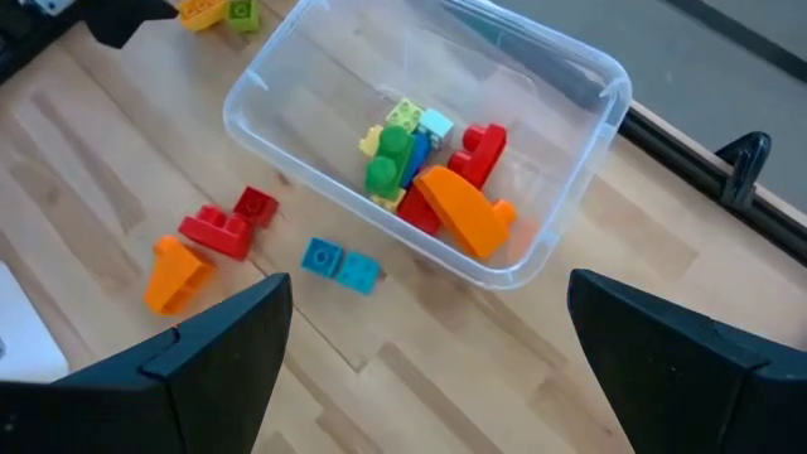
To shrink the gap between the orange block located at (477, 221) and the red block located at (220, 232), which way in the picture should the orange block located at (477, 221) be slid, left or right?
left

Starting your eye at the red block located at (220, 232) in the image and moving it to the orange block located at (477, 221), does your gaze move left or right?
right

